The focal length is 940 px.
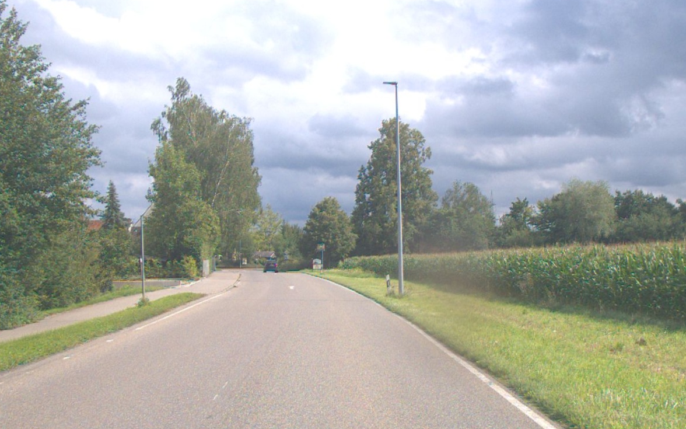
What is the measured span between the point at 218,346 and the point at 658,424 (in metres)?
9.97

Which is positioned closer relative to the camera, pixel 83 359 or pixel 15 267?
pixel 83 359

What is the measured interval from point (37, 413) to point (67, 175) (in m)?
20.2

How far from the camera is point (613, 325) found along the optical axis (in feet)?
69.3

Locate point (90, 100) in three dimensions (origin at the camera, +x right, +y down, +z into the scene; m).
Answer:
(-7.97, -3.42, 29.95)

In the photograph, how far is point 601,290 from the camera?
28.5m

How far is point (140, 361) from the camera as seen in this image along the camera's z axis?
571 inches

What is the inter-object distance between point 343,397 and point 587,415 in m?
2.74

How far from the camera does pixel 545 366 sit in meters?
12.5

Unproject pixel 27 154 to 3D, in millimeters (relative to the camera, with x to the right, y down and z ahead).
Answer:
(-9519, -1712, 28527)

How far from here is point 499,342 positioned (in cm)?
1576

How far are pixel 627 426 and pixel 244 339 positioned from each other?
11064 millimetres

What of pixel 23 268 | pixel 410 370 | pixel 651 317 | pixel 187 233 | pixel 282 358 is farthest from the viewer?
pixel 187 233

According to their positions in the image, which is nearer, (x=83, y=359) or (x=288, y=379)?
(x=288, y=379)

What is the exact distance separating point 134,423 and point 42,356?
23.3 feet

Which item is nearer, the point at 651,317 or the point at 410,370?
the point at 410,370

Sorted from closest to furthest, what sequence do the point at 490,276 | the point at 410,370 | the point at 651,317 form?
1. the point at 410,370
2. the point at 651,317
3. the point at 490,276

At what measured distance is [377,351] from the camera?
15493 mm

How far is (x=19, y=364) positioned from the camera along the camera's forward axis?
1429 cm

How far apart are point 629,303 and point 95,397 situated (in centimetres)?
1980

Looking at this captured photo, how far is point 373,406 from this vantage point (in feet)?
31.3

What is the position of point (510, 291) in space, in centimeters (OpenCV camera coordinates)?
(742, 326, 4147)

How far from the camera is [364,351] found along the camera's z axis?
15504 millimetres
